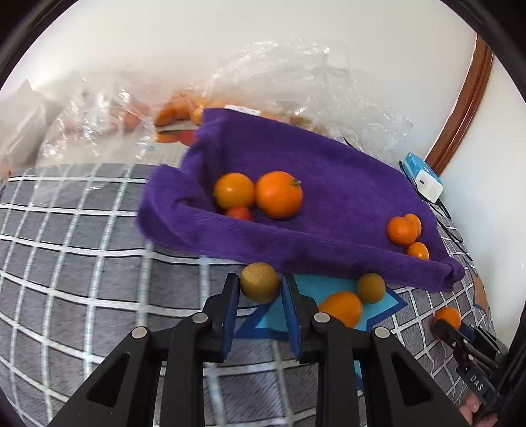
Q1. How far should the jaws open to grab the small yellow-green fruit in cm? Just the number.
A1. 2.5

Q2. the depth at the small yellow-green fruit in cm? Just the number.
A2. 11.2

